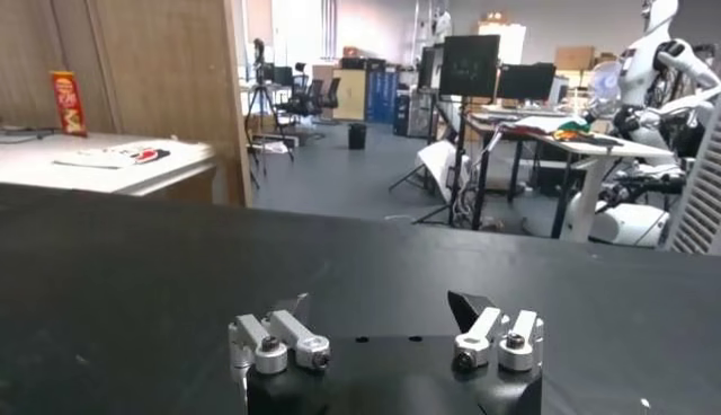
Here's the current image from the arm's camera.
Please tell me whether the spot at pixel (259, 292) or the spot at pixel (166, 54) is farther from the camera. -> the spot at pixel (166, 54)
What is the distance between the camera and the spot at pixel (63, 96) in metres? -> 1.25 metres
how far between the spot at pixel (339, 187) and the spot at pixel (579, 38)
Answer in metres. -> 5.21 metres
